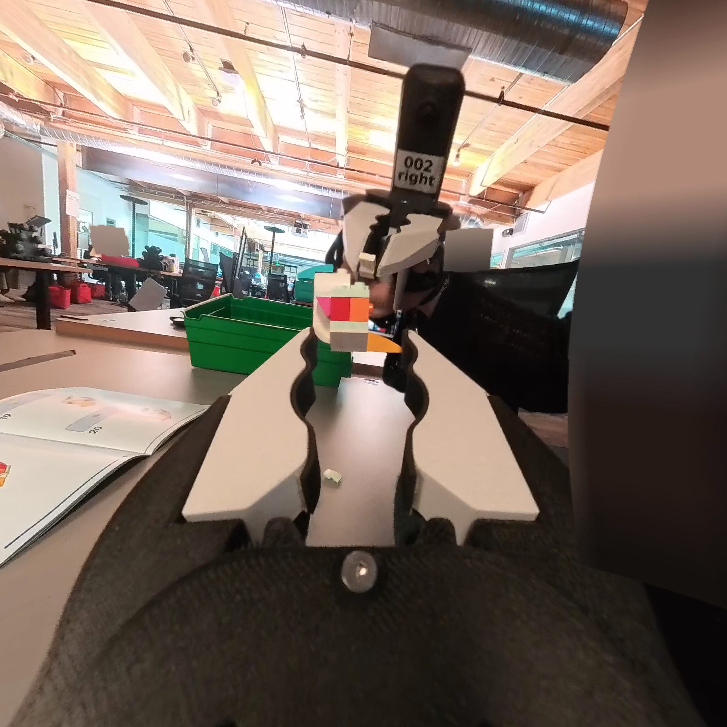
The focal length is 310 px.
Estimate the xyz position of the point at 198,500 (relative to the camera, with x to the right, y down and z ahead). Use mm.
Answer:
(-35, 29, 64)

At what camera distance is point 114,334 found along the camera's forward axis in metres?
0.65

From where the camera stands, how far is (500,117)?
159.73 inches

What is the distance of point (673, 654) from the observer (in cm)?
18.0

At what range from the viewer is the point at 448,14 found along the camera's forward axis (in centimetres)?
190.3

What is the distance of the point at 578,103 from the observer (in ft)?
10.43

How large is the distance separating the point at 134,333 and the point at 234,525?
0.75m

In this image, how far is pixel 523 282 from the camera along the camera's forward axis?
0.92 metres

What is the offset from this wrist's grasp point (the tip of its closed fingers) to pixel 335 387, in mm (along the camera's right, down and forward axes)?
(-52, 60, 413)

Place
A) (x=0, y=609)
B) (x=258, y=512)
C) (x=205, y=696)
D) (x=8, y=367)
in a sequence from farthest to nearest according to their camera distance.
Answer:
(x=8, y=367)
(x=0, y=609)
(x=258, y=512)
(x=205, y=696)

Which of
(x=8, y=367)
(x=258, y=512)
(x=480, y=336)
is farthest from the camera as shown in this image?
(x=8, y=367)

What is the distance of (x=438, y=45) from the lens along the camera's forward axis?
209.3 cm

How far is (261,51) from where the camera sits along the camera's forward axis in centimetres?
354.5

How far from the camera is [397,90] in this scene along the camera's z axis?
151.40 inches

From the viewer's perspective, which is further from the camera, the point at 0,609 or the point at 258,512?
the point at 0,609

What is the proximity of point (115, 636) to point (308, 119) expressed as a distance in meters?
6.26

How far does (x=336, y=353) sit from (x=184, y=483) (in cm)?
46.2

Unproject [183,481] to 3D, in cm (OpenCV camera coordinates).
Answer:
(-4.0, 2.6, 6.8)

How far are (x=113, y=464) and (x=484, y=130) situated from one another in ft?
18.80

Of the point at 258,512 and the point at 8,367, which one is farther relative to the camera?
the point at 8,367

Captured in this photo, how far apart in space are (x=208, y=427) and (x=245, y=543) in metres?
0.03

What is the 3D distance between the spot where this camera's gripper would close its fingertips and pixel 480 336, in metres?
0.23

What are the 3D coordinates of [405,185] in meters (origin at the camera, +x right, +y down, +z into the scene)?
(0.037, -0.158, 0.270)

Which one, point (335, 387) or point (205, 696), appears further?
point (335, 387)

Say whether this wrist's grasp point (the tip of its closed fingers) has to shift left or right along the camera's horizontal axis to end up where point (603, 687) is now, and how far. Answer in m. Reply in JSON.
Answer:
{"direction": "right", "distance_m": 0.031}

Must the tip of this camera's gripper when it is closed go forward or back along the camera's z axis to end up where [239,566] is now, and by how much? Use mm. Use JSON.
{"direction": "back", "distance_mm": 102}

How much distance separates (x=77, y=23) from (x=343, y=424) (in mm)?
6153
